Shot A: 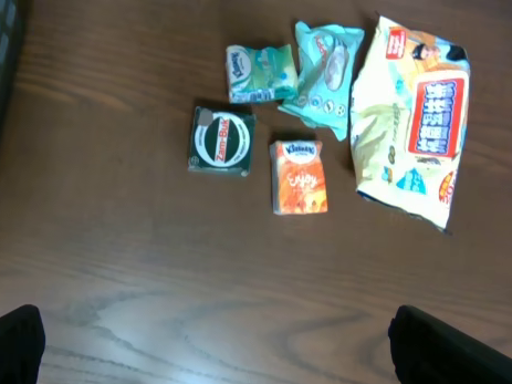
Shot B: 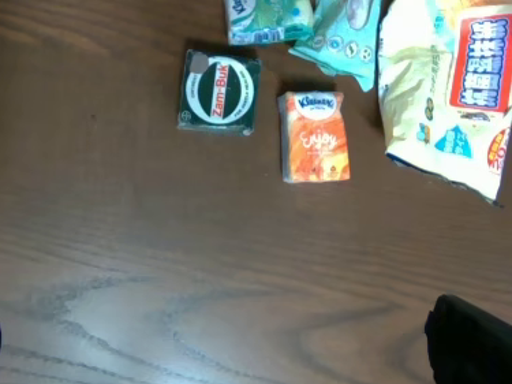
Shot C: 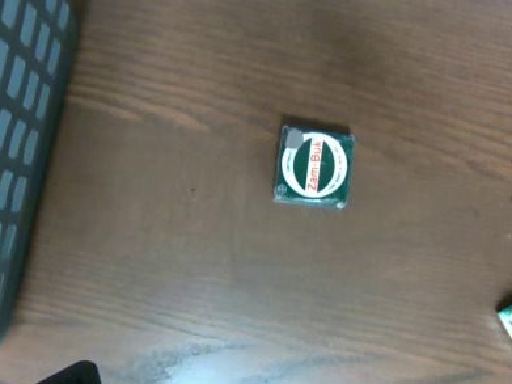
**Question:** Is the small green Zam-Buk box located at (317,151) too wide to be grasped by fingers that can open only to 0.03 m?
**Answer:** Yes

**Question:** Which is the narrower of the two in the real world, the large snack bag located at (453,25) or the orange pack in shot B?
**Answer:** orange pack

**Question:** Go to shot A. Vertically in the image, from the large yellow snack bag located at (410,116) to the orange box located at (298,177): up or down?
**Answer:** down

